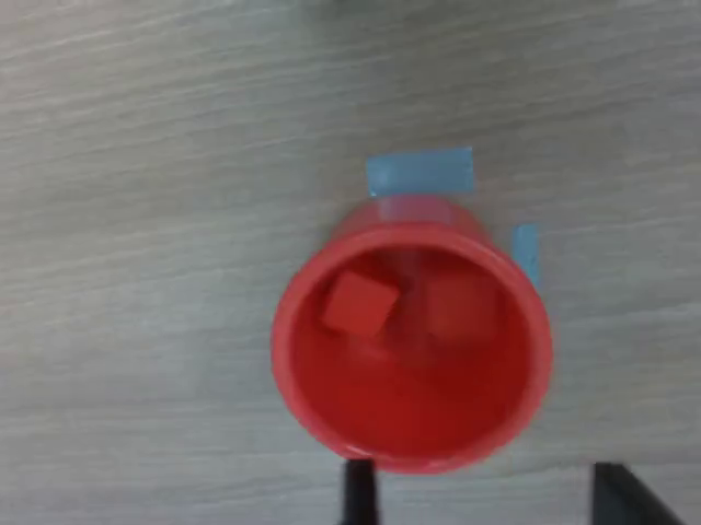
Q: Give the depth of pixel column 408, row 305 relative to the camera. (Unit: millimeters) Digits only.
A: 295
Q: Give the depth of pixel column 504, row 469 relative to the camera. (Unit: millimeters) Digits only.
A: 328
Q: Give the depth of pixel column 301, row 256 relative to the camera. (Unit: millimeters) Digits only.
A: 297
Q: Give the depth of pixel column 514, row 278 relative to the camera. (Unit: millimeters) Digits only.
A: 214
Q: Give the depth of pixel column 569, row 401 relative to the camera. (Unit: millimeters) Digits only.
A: 311
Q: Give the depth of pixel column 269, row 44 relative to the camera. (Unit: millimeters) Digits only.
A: 266
